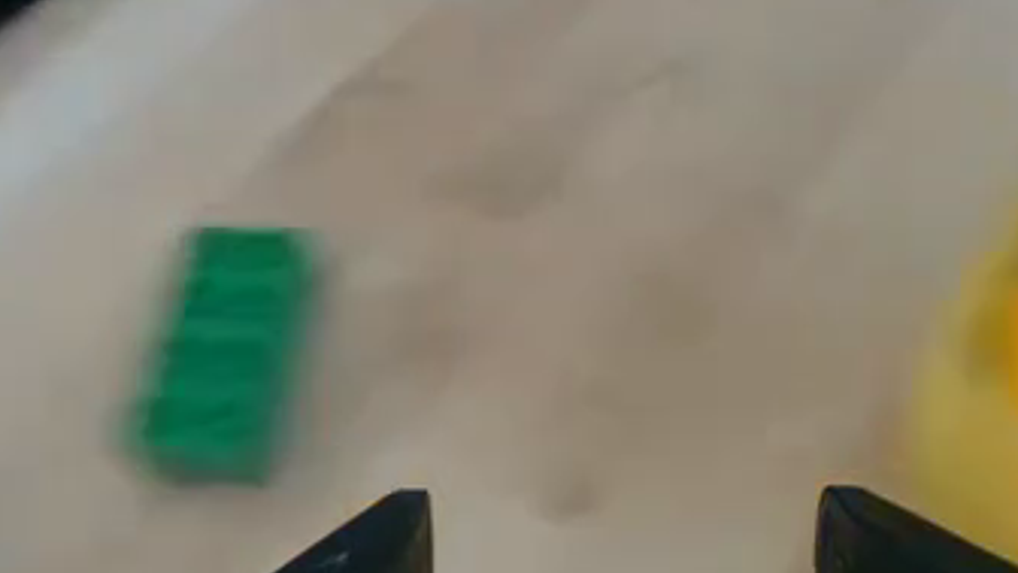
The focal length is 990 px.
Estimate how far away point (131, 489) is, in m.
0.237
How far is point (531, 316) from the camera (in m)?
0.257
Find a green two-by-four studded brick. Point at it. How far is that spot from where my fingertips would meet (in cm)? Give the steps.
Where the fingertips would meet: at (622, 542), depth ≈ 11.0 cm
Green two-by-four studded brick: at (216, 392), depth ≈ 23.2 cm
Ahead = object depth − fingertip depth = 23.2 − 11.0 = 12.2 cm
Right of the fingertips ≈ -8.5 cm
Down from the fingertips ≈ -1.4 cm
Straight-line distance = √(ahead² + right² + down²) = √(12.2² + (-8.5)² + (-1.4)²) = 14.9 cm
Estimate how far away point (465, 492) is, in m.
0.233
